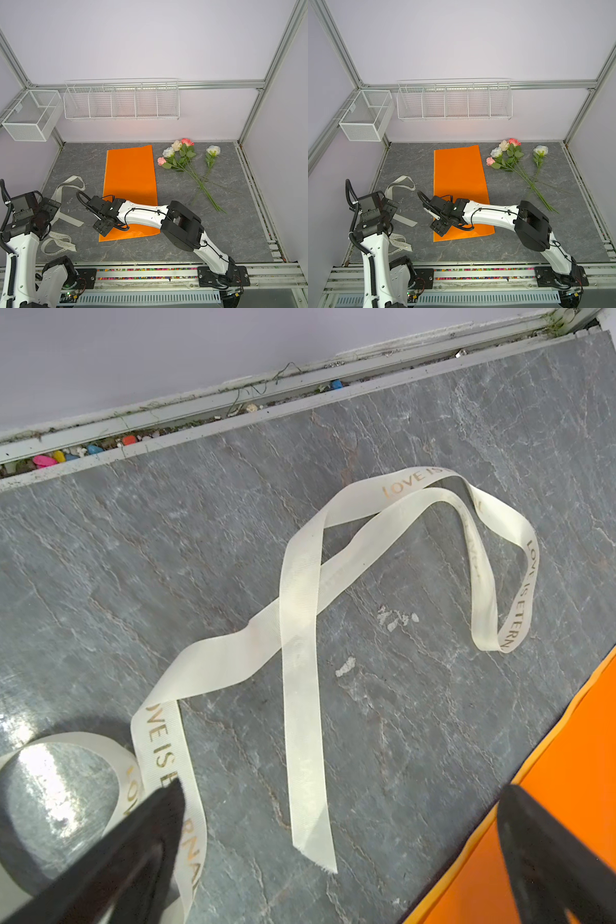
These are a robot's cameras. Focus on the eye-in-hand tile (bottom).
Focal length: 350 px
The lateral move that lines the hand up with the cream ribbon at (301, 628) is 0.017 metres left.
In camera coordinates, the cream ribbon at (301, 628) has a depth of 0.230 metres.
